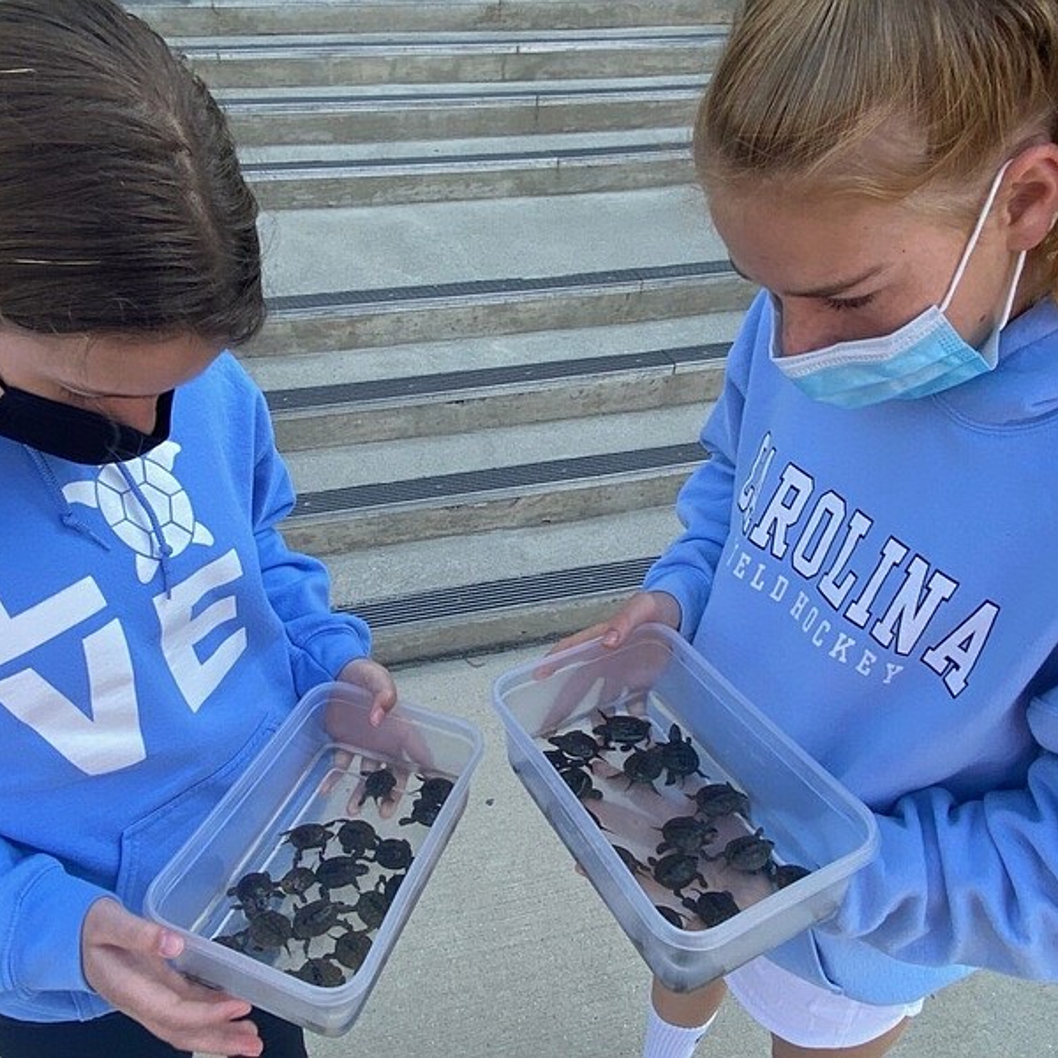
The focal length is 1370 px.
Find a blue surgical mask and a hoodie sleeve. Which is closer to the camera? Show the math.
Blue surgical mask: pixel (900, 350), depth ≈ 71.7 cm
Hoodie sleeve: pixel (709, 492), depth ≈ 101.2 cm
Depths: 71.7 < 101.2
Closer to the camera: blue surgical mask
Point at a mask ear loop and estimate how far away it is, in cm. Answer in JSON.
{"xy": [976, 238], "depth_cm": 68.1}
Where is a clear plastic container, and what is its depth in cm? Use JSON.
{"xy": [646, 808], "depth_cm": 93.2}
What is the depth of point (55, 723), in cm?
76.2
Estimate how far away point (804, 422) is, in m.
0.842
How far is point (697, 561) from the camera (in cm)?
99.5
